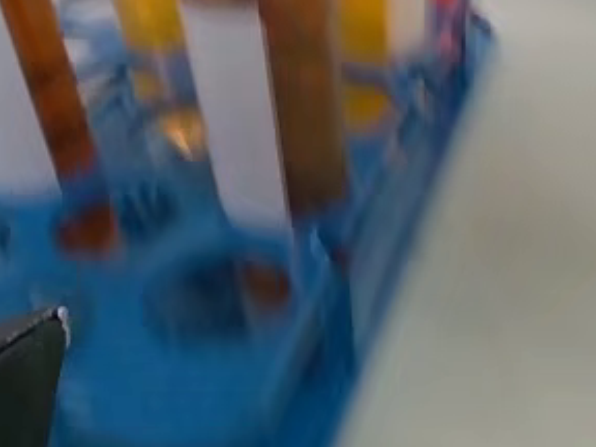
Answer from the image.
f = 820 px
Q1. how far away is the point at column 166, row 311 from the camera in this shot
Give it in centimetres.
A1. Roughly 16.2cm

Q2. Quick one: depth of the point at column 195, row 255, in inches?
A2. Roughly 6.8in

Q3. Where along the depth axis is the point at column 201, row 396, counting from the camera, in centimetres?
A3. Roughly 14.3cm

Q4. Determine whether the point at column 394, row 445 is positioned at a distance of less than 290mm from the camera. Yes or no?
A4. Yes

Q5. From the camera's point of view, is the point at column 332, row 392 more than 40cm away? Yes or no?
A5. No

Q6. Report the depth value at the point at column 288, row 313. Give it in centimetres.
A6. Roughly 15.9cm

